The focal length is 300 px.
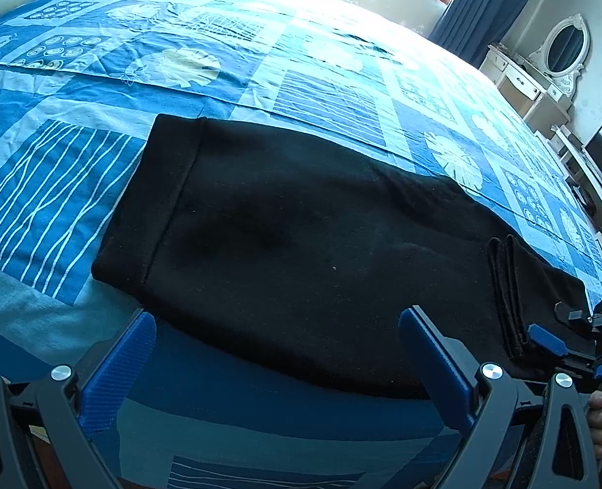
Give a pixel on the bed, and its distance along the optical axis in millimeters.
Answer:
[37,184], 163 millimeters

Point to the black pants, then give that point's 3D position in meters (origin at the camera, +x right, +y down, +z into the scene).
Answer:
[303, 243], at (0.002, -0.001, 0.188)

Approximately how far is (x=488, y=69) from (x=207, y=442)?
3409 mm

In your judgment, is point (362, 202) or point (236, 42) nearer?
point (362, 202)

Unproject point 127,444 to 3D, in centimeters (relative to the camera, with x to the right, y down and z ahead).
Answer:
(-10.5, 13.0, 13.2)

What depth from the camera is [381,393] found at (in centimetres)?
16.3

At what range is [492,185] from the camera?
41.6 centimetres

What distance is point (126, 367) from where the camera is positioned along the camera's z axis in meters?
0.08

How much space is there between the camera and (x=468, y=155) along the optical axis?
44.1 cm

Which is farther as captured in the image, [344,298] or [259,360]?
[344,298]

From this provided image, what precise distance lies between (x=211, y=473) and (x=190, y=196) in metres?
0.20

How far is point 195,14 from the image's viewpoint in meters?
0.45

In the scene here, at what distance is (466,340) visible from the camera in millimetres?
211

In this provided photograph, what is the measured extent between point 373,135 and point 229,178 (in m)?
0.23

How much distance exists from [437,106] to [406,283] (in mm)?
512

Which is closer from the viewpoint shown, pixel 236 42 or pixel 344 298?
pixel 344 298

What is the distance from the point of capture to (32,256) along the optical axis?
0.445 feet

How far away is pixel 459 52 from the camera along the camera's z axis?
229.5 centimetres

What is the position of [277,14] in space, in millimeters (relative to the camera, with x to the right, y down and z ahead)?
(-47, -586, 592)
